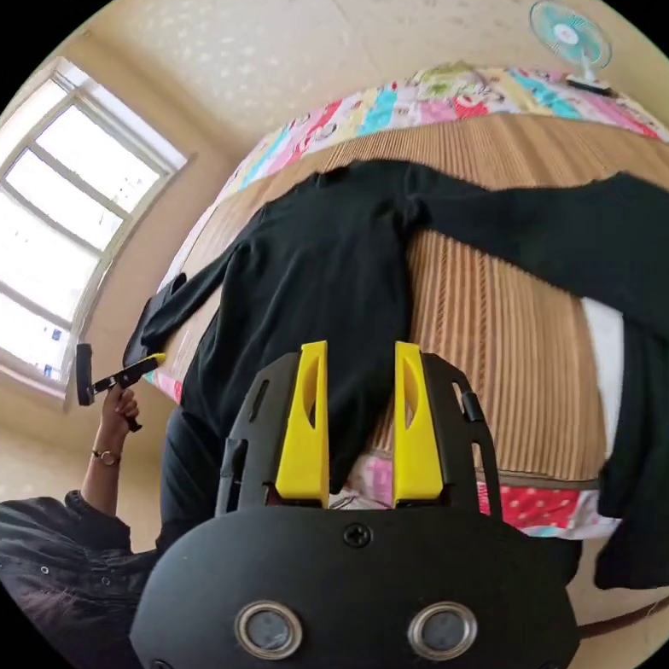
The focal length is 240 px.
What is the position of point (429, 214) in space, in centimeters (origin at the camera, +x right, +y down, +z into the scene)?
(14.2, -18.8, 32.6)

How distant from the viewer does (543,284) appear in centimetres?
21.2

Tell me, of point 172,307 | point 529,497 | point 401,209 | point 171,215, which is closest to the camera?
point 529,497

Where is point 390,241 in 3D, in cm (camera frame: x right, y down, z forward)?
(8.0, -13.9, 33.2)

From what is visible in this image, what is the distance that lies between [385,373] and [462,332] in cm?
10.2

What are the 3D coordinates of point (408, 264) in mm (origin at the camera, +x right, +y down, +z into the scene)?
(103, -101, 322)

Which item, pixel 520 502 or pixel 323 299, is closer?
pixel 520 502

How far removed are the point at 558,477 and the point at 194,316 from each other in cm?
79.5

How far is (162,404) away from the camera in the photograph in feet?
4.49

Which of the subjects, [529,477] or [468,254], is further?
[468,254]

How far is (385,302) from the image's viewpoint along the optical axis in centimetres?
30.5

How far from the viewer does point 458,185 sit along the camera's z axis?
329 millimetres

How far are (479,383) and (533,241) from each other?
20.2 centimetres

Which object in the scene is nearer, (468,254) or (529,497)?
(529,497)

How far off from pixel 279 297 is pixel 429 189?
31.5cm

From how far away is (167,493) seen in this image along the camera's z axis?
14.71 inches

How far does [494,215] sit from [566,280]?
13.1cm

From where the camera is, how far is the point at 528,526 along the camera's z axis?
0.14m

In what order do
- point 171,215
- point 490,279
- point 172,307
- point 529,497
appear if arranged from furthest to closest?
point 171,215 > point 172,307 > point 490,279 > point 529,497

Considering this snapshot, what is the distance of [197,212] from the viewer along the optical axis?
1.47 metres

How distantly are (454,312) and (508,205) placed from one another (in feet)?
0.59

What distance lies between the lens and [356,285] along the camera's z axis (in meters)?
0.34

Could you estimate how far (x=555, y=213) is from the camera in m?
0.21
